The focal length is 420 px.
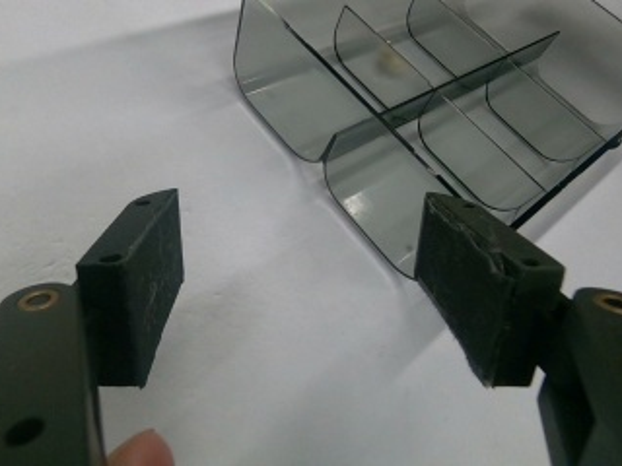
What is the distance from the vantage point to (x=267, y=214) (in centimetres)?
15.7

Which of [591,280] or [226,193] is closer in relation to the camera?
[226,193]

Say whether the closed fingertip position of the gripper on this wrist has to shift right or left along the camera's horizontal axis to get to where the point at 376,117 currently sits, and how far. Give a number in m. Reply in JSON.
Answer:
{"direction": "right", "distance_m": 0.025}

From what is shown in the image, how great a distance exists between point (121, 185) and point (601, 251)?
212 millimetres

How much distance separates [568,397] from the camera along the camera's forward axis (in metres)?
0.071

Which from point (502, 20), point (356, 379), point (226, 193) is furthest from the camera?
point (502, 20)

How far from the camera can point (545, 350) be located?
0.079 metres

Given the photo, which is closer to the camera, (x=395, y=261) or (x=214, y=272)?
(x=214, y=272)

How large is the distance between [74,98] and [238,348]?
0.382 feet

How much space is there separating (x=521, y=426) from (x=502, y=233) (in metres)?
0.093

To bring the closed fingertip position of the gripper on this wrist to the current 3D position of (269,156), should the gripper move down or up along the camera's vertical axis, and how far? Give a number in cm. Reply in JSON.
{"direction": "up", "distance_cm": 2.7}

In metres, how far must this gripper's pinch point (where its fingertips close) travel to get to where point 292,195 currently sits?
0.059

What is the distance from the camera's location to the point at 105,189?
0.142 m

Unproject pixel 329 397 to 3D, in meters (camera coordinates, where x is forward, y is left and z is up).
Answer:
(0.131, -0.005, -0.051)

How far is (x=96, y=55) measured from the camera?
171 millimetres

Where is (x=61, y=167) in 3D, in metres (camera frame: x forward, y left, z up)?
(0.141, 0.088, 0.023)

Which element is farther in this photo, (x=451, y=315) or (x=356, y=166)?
(x=356, y=166)

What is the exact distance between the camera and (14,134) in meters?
0.142

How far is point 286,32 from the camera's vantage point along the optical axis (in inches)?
5.64

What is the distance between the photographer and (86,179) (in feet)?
0.464

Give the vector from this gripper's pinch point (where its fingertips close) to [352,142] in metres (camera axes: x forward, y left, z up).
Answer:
(0.040, -0.019, 0.027)

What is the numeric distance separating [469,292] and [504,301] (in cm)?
1.1

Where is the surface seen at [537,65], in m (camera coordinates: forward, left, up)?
(0.259, -0.132, 0.099)

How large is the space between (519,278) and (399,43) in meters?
0.200

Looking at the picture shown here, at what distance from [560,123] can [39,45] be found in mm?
263

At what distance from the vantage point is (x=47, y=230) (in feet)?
0.422

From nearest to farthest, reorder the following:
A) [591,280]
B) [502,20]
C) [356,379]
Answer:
[356,379] → [591,280] → [502,20]
